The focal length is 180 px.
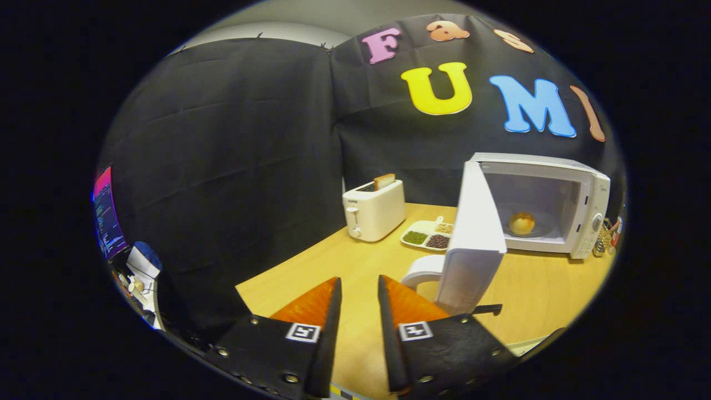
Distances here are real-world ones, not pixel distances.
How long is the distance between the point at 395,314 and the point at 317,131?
88.8cm

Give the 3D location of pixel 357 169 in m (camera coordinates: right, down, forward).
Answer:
(-0.015, -0.225, 0.931)

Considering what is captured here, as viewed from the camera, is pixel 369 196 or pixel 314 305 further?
pixel 369 196

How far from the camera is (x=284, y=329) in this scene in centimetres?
6.0

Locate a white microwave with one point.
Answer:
(583, 189)

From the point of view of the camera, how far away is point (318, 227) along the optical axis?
894 mm

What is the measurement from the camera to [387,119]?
2.427ft

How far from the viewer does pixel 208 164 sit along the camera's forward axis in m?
0.49

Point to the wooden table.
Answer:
(544, 289)

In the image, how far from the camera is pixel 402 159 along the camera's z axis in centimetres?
77.9

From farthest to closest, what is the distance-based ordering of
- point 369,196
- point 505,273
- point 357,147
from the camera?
point 357,147, point 369,196, point 505,273

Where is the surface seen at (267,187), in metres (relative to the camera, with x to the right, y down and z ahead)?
(-0.392, -0.096, 0.691)

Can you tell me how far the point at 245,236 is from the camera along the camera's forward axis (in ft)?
2.13

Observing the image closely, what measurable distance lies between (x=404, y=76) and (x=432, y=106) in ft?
0.74

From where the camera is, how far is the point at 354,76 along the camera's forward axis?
0.71 meters

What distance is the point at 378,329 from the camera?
0.23 m

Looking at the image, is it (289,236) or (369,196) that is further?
(289,236)

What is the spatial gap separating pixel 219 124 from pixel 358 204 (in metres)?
0.66

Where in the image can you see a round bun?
(522, 224)

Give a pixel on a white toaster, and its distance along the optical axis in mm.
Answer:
(374, 211), 480 mm

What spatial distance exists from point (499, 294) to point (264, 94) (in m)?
1.08
